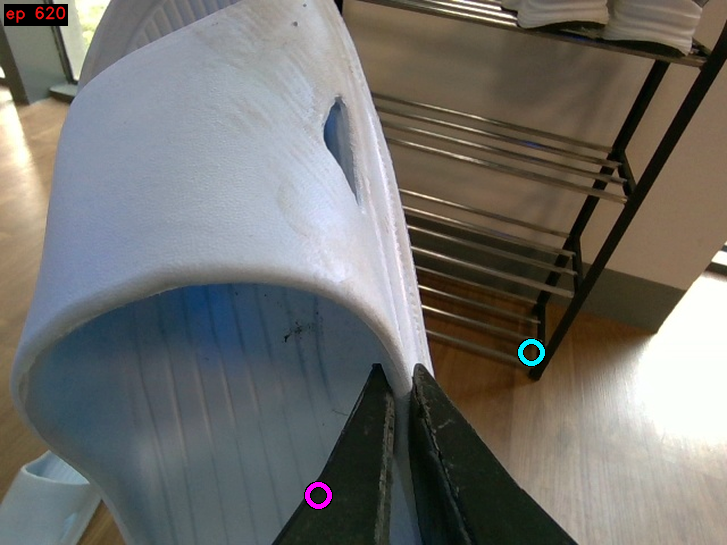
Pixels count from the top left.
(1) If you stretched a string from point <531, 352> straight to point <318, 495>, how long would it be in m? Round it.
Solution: Approx. 0.83 m.
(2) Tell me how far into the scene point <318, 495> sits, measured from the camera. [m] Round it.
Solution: Approx. 0.06 m.
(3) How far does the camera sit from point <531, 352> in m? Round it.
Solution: Approx. 0.82 m.
